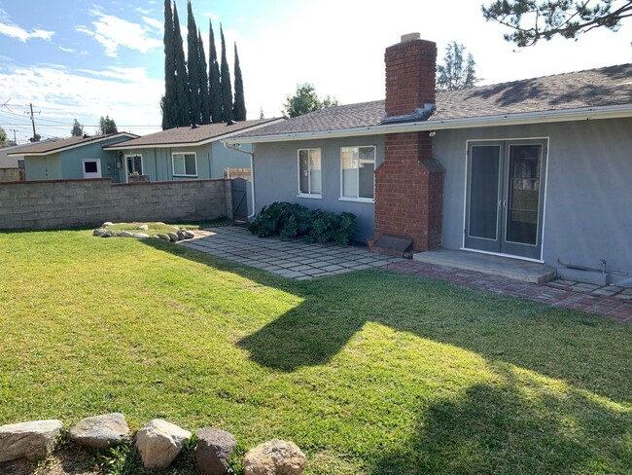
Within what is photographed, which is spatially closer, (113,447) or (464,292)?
(113,447)

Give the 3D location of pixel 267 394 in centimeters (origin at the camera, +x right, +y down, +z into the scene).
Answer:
(-35, 115, 348)

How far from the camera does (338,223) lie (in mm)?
10508

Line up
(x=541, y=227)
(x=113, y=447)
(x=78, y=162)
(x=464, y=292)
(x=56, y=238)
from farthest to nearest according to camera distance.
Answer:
(x=78, y=162) > (x=56, y=238) > (x=541, y=227) > (x=464, y=292) > (x=113, y=447)

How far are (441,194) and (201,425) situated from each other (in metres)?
6.94

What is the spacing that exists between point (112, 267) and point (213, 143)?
12146mm

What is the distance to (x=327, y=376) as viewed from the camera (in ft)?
12.4

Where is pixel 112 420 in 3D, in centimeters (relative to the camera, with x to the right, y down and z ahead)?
(-129, 116, 302)

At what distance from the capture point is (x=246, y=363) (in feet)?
13.3

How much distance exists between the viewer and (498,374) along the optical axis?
3840 millimetres

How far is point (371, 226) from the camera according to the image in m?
10.4

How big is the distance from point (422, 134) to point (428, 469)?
7106 mm

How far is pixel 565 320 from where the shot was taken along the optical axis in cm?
522

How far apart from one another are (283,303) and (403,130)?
432 centimetres

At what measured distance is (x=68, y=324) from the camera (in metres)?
4.96

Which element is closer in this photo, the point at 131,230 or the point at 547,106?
the point at 547,106

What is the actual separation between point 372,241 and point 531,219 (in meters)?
3.12

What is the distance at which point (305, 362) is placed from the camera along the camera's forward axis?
4062 mm

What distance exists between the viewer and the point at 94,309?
550cm

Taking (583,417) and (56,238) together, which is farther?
(56,238)

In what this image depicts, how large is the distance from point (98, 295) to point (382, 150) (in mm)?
6181

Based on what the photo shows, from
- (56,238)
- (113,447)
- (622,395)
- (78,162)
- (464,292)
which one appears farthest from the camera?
(78,162)

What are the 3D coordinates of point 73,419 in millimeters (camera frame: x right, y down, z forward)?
(-1612, 1205, 3160)
